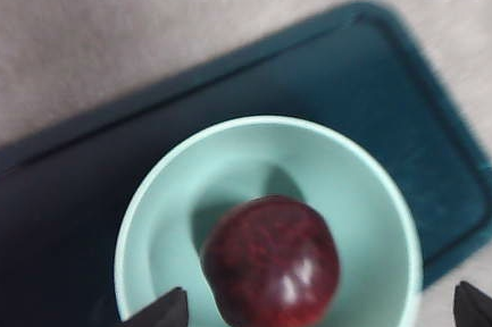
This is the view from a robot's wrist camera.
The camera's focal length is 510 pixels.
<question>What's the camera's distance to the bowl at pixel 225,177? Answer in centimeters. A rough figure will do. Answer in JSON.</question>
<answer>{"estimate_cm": 25}</answer>
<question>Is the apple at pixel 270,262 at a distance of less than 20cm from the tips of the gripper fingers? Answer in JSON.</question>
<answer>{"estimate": true}</answer>
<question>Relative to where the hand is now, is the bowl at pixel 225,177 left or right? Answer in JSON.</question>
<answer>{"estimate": "left"}</answer>
